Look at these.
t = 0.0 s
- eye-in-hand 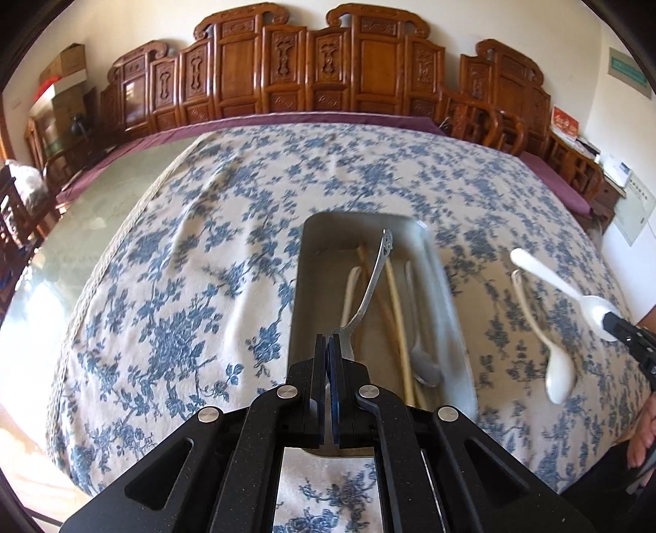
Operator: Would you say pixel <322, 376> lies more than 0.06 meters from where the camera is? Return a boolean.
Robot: true
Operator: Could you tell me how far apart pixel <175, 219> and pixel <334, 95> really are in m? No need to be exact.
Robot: 1.08 meters
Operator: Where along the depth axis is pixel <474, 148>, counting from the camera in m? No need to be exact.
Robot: 0.56 meters
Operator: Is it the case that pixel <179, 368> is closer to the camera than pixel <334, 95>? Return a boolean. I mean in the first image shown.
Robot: true
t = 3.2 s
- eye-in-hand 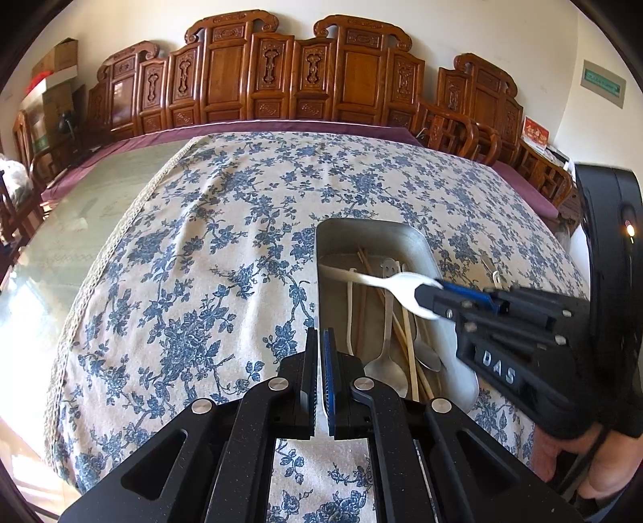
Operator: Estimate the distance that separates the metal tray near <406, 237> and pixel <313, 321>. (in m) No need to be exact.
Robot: 0.14 meters
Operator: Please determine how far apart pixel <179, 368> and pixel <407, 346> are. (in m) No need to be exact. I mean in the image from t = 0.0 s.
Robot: 0.21 meters
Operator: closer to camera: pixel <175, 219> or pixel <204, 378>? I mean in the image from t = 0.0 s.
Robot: pixel <204, 378>
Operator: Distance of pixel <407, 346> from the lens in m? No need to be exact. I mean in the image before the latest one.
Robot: 0.21 meters
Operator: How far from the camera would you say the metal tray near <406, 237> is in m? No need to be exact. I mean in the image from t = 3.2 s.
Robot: 0.27 meters
